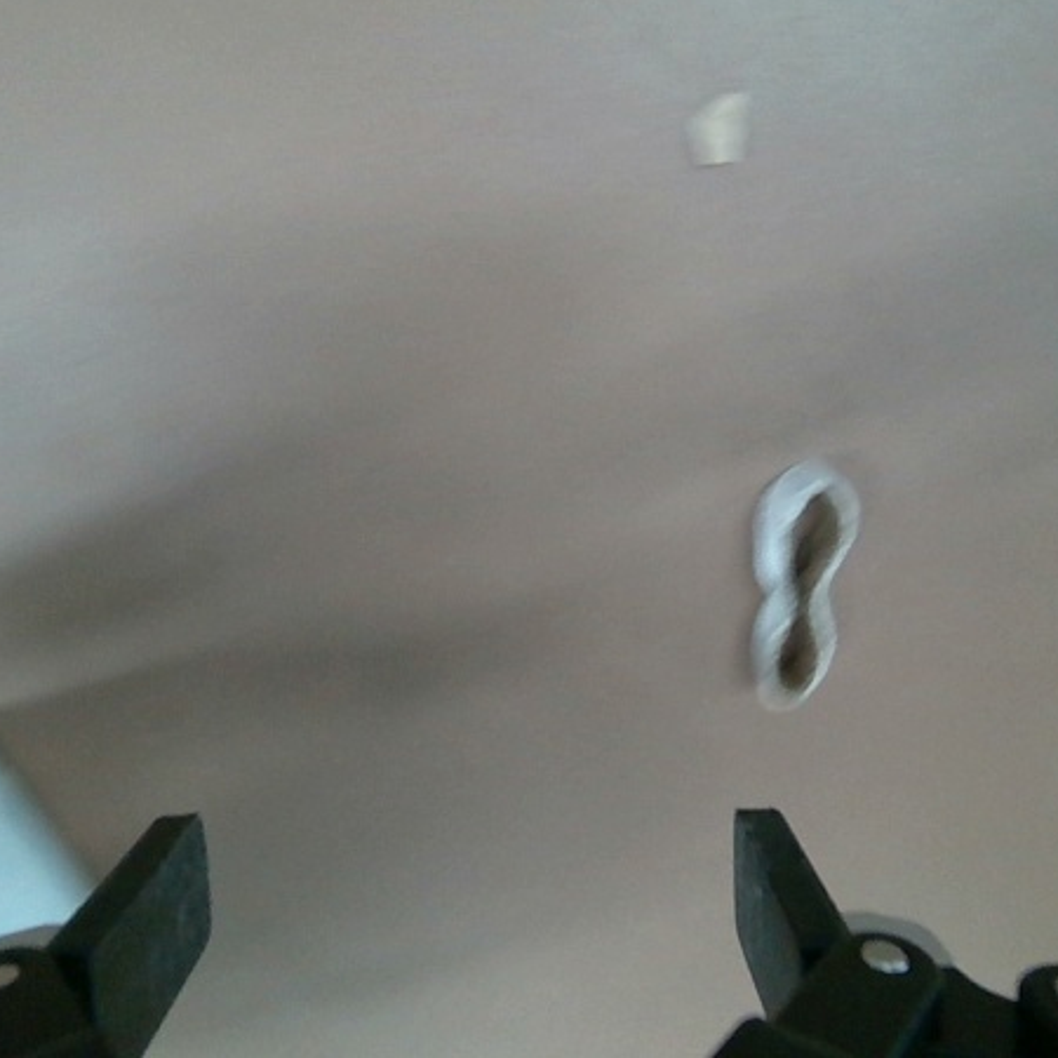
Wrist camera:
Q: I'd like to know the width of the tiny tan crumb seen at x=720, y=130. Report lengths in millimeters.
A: 16 mm
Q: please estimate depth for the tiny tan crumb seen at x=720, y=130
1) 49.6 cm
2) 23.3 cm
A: 2) 23.3 cm
